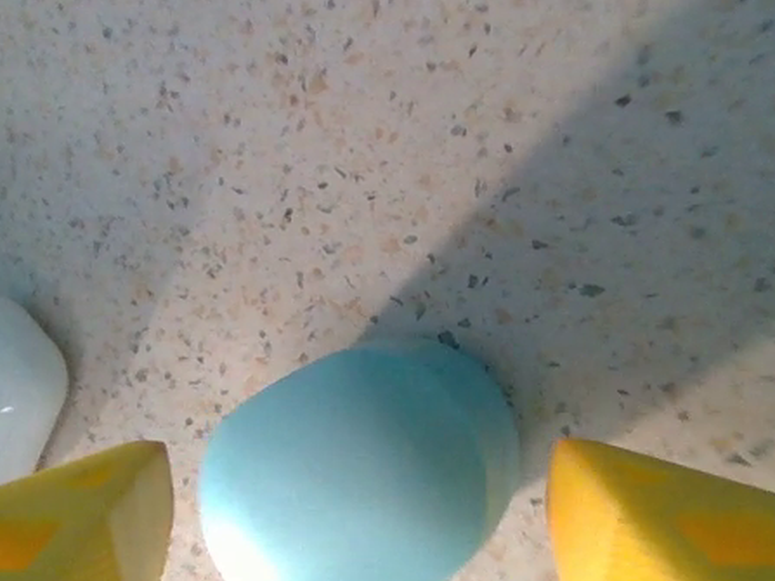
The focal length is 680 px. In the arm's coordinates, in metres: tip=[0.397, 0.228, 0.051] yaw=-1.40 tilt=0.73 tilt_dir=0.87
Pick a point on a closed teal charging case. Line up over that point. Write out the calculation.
Closed teal charging case: pixel (356, 488)
Spot straight below the gripper: (399, 457)
Error right in the image ~ -0.008 m
Error up in the image ~ -0.007 m
Image right, in the arm's axes = (cos(yaw), sin(yaw)) = (cos(-1.40), sin(-1.40)) = (0.170, -0.985)
Image up, in the arm's axes = (-sin(yaw), cos(yaw)) = (0.985, 0.170)
Move = error right * image right + error up * image up = -0.008 * (0.170, -0.985) + (-0.007) * (0.985, 0.170) = (-0.008, 0.007) m
Goal = tip + move = (0.397, 0.228) + (-0.008, 0.007) = (0.389, 0.235) m
Length of the move = sqrt((-0.008)**2 + 0.007**2) = 0.011 m
Lined up before the move (within 0.02 m)? 0.011 < 0.02, so yes
